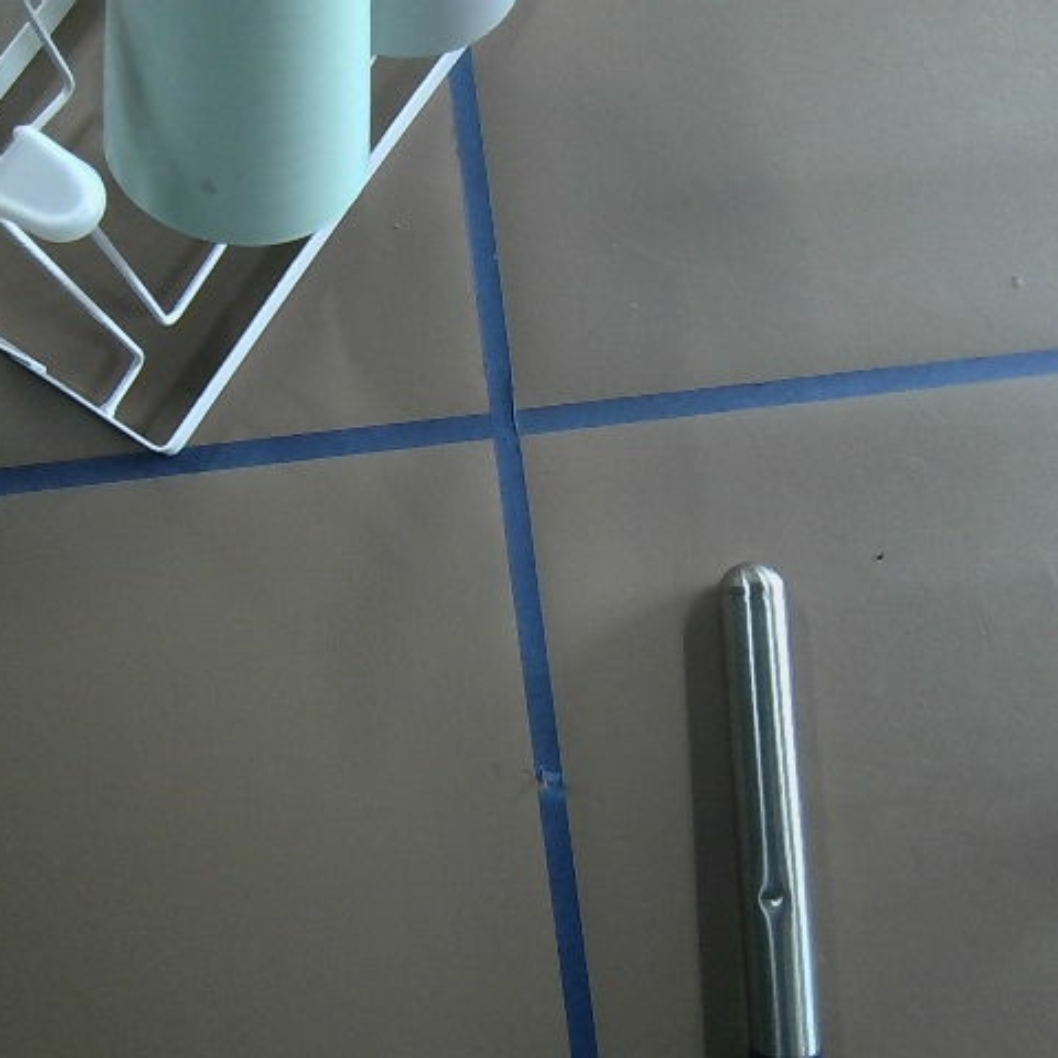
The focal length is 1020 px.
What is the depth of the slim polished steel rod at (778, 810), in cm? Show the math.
Physical size ≈ 2.2 cm
Edges: (740, 813), (804, 809)
Size in pixels = √((804 - 740)² + (813 - 809)²) = 64 px
Depth = focal length · physical size / size in pixels = 1020 · 2.2 / 64 = 35.1 cm
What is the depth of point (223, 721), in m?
0.370
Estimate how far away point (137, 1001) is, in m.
0.363
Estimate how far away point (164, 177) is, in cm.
27.1
